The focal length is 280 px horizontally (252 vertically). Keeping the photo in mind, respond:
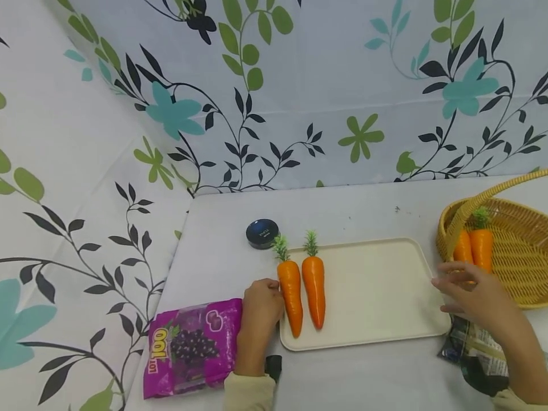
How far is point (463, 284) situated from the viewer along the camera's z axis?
0.41m

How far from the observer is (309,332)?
0.49m

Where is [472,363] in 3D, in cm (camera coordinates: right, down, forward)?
(26.4, 23.5, 33.3)

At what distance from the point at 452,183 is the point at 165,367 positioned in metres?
0.75

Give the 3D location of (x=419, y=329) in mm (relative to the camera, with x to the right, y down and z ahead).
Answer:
(252, 240, 447)

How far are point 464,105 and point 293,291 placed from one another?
538 millimetres

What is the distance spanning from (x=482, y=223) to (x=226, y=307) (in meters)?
0.54

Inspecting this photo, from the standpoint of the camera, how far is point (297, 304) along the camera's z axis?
50.4cm

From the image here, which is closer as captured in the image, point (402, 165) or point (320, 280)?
point (320, 280)

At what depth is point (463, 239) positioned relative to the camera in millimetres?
503

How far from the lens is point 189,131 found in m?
0.60

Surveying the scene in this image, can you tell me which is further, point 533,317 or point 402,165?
point 402,165

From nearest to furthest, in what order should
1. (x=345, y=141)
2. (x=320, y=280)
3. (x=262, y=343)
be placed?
(x=262, y=343)
(x=320, y=280)
(x=345, y=141)

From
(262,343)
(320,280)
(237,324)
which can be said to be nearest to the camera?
(262,343)

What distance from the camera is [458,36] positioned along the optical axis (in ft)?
1.37

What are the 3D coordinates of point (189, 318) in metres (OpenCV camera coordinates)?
(-0.141, 0.215, 0.498)

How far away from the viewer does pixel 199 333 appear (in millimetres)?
463

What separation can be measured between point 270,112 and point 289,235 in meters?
0.30

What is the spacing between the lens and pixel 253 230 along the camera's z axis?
2.049 ft

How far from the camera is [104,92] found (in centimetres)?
50.2

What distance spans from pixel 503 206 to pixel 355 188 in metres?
0.33

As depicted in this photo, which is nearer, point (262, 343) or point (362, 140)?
point (262, 343)

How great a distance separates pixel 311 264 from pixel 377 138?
338 mm
